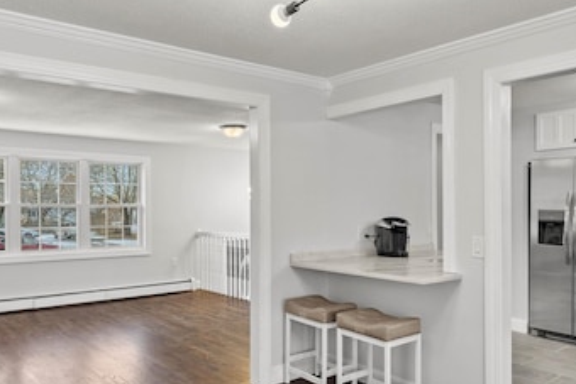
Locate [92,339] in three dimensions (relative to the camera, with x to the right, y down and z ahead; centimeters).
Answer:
(-200, 151, 541)

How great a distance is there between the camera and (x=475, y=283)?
3218mm

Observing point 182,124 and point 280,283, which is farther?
point 182,124

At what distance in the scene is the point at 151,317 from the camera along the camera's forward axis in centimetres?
643

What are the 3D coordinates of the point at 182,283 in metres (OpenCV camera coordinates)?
(-1.65, 1.43, 8.26)

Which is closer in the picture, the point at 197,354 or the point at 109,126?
the point at 197,354

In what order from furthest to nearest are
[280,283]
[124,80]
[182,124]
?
[182,124]
[280,283]
[124,80]

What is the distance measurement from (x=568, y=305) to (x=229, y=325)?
3.46m

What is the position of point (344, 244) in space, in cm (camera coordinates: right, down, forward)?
(46, 43, 434)

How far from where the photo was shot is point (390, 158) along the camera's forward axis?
4655 millimetres

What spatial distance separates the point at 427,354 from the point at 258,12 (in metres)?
2.40

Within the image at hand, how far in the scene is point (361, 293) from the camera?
13.4ft

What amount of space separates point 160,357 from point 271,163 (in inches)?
83.8

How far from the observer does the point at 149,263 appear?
8.04 m

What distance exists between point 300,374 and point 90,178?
5.01 m

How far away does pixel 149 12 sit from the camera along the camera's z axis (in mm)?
2795

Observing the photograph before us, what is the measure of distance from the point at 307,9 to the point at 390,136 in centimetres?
212

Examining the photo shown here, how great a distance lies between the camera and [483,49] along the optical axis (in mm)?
3196

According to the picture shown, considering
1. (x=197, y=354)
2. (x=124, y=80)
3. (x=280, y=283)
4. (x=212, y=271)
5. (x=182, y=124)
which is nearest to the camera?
(x=124, y=80)

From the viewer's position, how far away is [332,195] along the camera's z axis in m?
4.27

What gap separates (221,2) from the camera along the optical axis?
2649 millimetres

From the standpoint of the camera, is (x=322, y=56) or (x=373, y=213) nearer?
(x=322, y=56)

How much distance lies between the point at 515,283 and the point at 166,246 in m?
5.04
